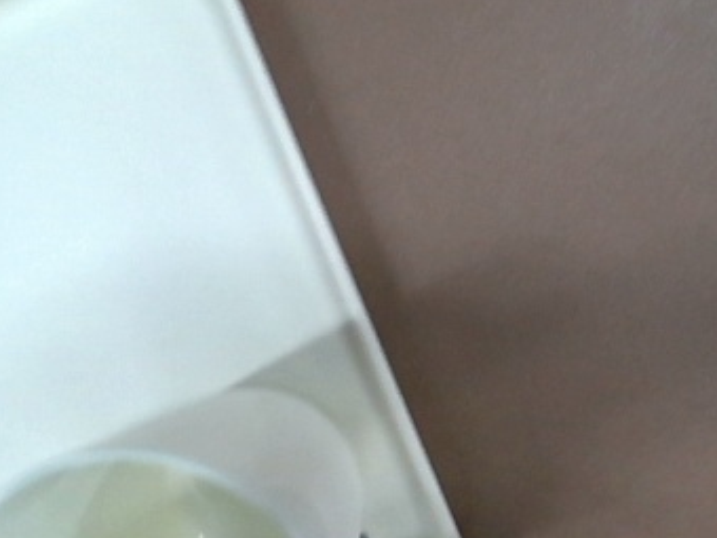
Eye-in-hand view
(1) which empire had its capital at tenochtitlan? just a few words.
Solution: the aztec empire
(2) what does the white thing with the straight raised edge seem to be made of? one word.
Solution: plastic
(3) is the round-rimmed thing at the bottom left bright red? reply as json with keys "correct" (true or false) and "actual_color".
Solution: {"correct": false, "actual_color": "white"}
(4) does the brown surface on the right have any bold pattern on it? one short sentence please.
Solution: no, it looks plain brown with just some soft shadows across it.
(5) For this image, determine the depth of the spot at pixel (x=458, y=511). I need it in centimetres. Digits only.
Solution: 22.4
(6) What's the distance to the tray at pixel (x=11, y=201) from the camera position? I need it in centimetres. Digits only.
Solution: 22.8
